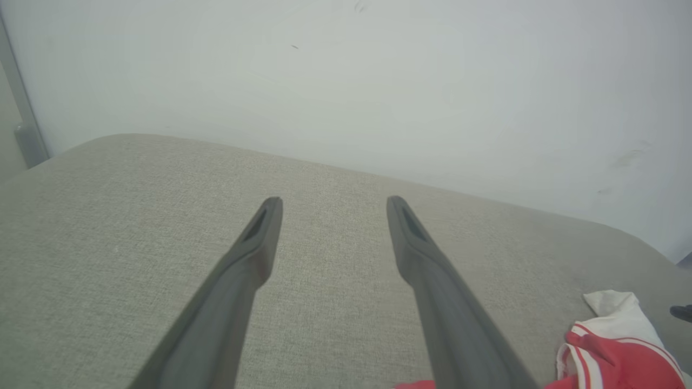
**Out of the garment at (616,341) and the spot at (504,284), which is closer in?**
The nearer one is the garment at (616,341).

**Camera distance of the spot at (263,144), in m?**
Somewhere near 0.620 meters.

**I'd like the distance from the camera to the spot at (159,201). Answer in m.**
The spot at (159,201) sits about 0.297 meters away.

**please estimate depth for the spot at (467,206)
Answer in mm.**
Maybe 443 millimeters.

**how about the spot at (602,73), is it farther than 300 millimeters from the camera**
yes

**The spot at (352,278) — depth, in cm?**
26.1 centimeters or so.

